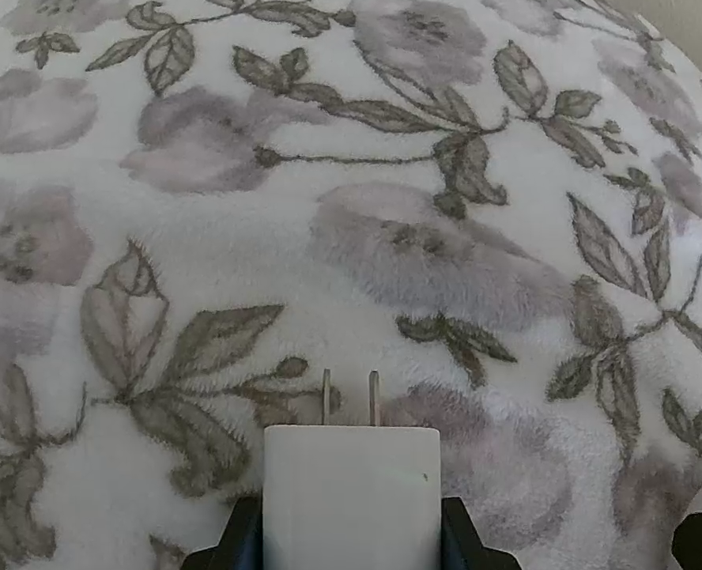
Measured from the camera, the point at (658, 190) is 19 cm away.
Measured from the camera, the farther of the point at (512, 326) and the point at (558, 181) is the point at (558, 181).
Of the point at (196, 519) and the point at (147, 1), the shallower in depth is the point at (196, 519).
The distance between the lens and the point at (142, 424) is 12 cm.
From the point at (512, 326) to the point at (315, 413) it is 7 cm.
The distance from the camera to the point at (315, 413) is 13 cm.
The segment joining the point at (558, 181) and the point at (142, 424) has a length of 17 cm.
